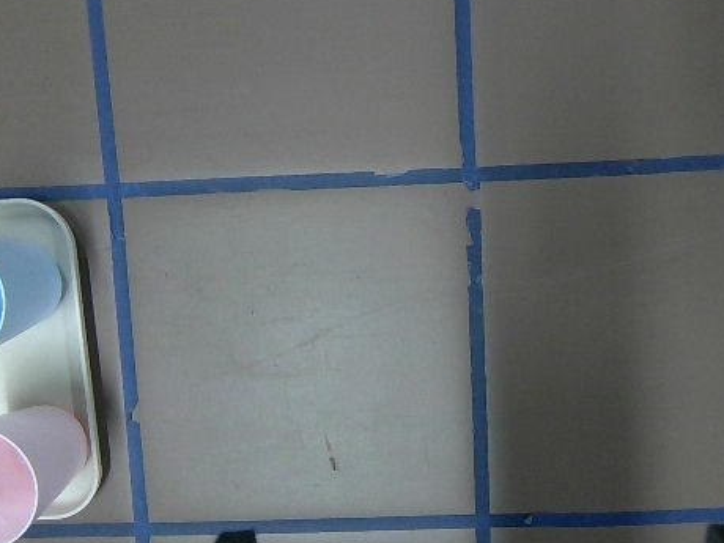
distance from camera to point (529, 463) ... 19.3 inches
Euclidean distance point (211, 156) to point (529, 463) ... 11.7 inches
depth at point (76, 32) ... 19.5 inches
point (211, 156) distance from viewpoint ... 19.4 inches
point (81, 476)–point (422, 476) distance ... 9.3 inches
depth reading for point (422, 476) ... 19.7 inches
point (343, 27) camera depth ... 18.6 inches
